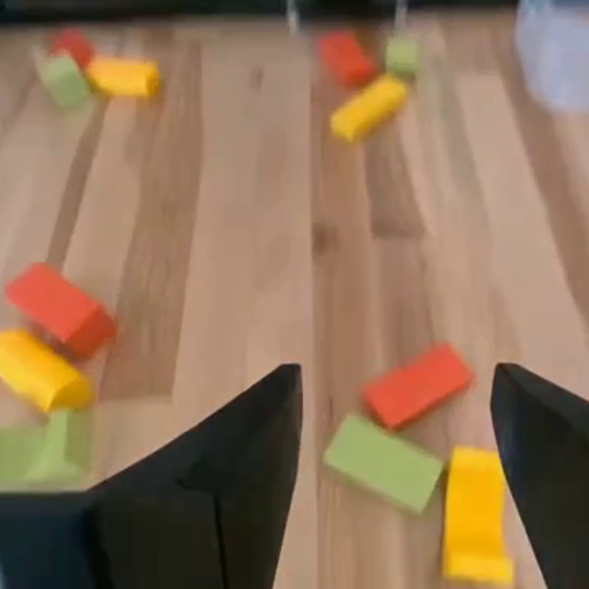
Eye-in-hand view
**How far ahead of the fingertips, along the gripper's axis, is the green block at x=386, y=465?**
0.142 m from the fingertips.

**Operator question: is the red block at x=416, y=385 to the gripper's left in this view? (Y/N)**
N

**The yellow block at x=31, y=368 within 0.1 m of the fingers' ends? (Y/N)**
N

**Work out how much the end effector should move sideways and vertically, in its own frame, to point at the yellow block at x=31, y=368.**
Go 0.197 m left and 0.090 m down.

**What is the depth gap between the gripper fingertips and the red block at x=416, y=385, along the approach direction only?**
Looks like 0.179 m.

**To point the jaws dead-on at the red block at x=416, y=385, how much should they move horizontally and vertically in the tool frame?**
Move 0.028 m right and 0.102 m down.

